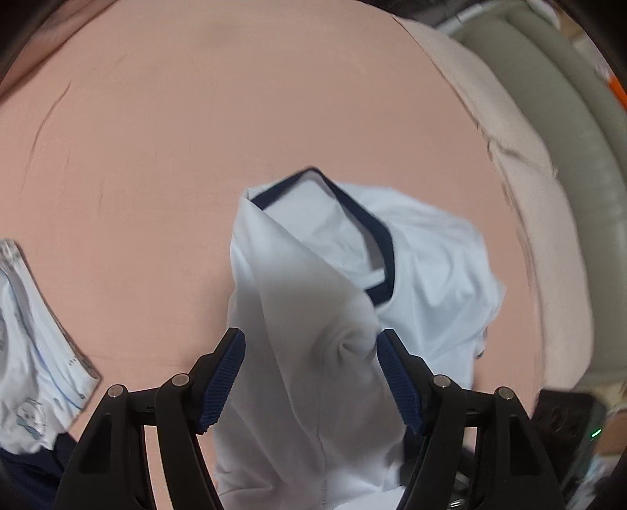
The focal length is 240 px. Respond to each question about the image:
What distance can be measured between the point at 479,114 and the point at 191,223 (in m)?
0.595

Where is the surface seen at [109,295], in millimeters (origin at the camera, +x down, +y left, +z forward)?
(19, 146, 128)

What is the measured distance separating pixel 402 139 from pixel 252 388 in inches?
12.29

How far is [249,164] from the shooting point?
184 mm

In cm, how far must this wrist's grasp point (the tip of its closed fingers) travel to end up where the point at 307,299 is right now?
1.9

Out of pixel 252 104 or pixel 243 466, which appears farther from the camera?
pixel 252 104

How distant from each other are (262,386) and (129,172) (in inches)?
7.69

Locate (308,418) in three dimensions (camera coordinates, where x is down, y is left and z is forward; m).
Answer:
(0.084, 0.002, 0.118)

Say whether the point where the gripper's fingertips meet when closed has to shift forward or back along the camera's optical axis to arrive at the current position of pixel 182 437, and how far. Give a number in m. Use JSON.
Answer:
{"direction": "back", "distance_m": 0.084}

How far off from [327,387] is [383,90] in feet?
1.250

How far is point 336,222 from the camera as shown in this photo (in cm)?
17.9

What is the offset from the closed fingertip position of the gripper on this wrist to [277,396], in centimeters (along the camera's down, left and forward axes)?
(4.4, 2.1, 0.3)

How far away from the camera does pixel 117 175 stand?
5.58 inches

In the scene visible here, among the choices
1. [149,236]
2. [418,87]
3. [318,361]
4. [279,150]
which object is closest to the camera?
[318,361]

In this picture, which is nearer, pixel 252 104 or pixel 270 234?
pixel 270 234

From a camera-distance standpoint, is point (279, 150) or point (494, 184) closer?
point (279, 150)

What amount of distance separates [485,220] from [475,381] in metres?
0.238

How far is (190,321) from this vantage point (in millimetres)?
148

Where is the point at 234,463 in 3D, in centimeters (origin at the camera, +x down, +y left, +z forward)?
(14.2, 5.6, 12.7)

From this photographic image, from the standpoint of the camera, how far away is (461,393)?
0.205 ft

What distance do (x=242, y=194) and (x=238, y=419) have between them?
0.530 feet

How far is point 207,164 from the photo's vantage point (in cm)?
17.2

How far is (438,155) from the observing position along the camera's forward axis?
285mm

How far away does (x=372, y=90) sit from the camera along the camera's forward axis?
10.55 inches

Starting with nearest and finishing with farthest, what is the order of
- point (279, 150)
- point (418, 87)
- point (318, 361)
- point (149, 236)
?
point (318, 361) < point (149, 236) < point (279, 150) < point (418, 87)

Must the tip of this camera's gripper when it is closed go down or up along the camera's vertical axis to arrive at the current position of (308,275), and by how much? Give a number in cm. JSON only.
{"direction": "up", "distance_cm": 3.1}

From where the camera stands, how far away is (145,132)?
0.155 metres
